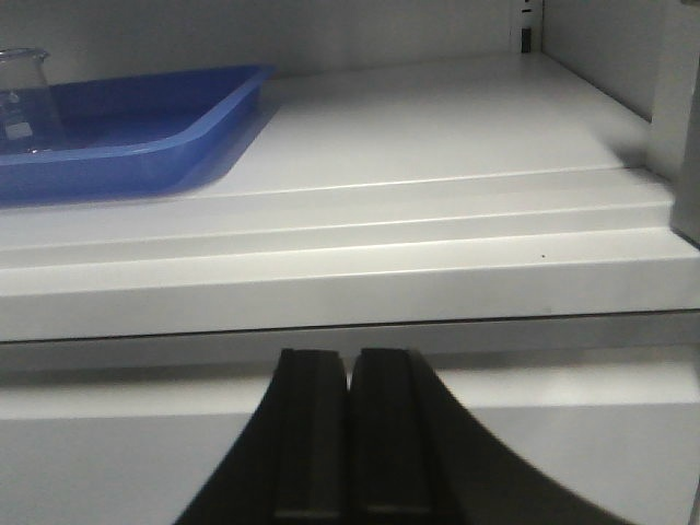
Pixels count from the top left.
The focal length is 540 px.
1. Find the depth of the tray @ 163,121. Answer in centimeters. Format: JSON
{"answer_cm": 46.2}
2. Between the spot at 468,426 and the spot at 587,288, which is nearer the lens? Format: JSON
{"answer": "spot at 468,426"}
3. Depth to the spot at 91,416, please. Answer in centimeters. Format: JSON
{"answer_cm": 26.7}
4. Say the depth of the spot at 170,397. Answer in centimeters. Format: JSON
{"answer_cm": 26.3}
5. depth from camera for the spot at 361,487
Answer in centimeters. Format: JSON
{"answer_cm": 7.5}
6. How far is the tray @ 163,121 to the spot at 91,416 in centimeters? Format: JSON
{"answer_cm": 27.2}
